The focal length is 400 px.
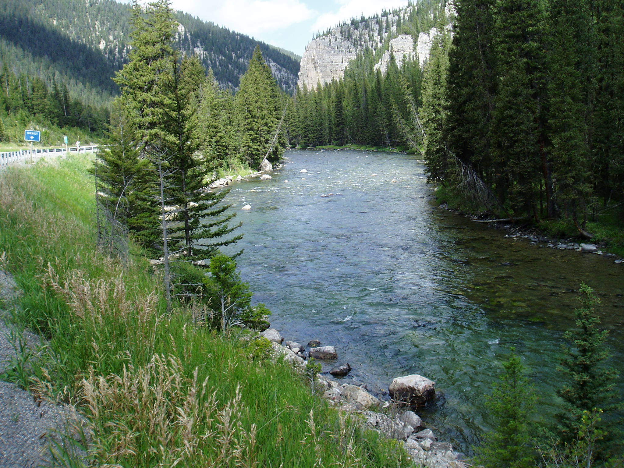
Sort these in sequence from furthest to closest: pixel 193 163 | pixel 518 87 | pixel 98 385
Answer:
pixel 518 87, pixel 193 163, pixel 98 385

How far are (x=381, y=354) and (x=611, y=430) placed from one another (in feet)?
18.8

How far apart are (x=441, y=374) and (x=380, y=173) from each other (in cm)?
3878

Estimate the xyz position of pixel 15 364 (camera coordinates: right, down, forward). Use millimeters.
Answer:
(-2592, 1142, 3523)

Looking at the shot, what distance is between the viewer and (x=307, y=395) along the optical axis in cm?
500

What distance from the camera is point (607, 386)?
18.2 ft

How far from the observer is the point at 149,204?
15.1 meters

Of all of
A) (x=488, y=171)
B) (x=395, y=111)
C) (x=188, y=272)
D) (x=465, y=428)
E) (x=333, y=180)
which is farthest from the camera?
(x=395, y=111)

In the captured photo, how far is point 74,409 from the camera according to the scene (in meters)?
2.67

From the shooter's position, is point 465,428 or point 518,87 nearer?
point 465,428

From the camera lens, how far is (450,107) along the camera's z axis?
26.6 meters

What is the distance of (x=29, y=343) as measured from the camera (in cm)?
396

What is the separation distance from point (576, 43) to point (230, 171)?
40.0 m

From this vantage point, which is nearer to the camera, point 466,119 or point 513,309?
point 513,309

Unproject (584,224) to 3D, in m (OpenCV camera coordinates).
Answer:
(12.79, -0.44, 18.92)

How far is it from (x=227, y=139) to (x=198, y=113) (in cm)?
612

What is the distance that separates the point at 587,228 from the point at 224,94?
59.6 metres

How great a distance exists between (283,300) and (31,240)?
891 cm

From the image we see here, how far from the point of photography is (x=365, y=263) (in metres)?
18.1

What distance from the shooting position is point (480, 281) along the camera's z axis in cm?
1523

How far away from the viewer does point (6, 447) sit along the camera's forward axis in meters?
2.81

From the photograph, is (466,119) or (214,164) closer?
(214,164)

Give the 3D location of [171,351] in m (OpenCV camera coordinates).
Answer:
(-1.50, 1.26, 4.32)
